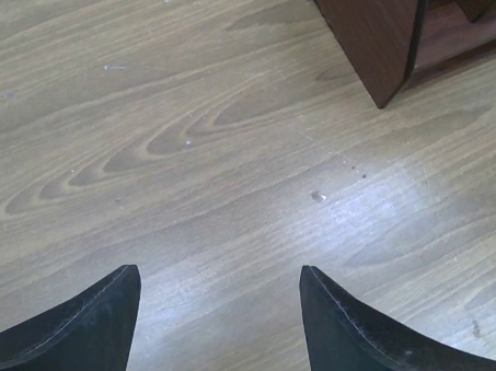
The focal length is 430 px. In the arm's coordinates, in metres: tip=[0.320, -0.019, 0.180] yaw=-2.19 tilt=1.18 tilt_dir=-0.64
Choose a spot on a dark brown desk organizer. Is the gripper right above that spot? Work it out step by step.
Dark brown desk organizer: at (407, 14)
Where the gripper would land: (215, 317)
Offset right in the picture: about 0.123 m
Offset up in the picture: about 0.187 m
Picture right, in the arm's axes = (cos(yaw), sin(yaw)) = (cos(-2.19), sin(-2.19)) = (-0.580, -0.814)
Picture up, in the arm's axes = (-sin(yaw), cos(yaw)) = (0.814, -0.580)
Move = offset right * picture right + offset up * picture up = 0.123 * (-0.580, -0.814) + 0.187 * (0.814, -0.580) = (0.081, -0.209) m
Target = tip + move = (0.320, -0.019) + (0.081, -0.209) = (0.401, -0.228) m
Distance to move = sqrt(0.081^2 + (-0.209)^2) = 0.224 m
Lined up (within 0.02 m)? 0.224 >= 0.02, so no
